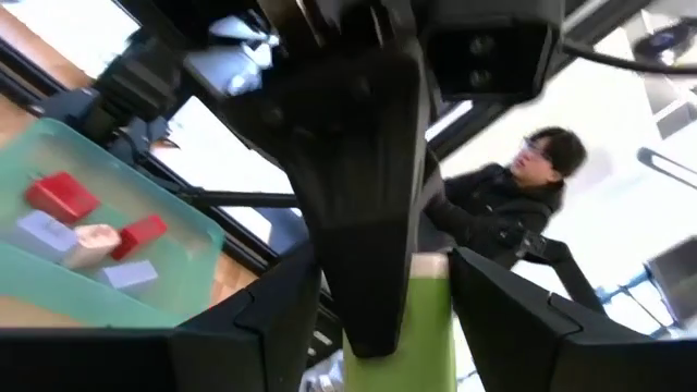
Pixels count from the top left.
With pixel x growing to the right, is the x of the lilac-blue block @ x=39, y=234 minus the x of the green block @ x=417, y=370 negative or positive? Negative.
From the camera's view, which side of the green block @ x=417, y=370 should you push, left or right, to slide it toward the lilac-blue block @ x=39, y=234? Right.
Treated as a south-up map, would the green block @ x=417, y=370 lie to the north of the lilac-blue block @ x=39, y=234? Yes.
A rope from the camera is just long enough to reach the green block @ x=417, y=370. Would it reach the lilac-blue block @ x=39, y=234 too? No.
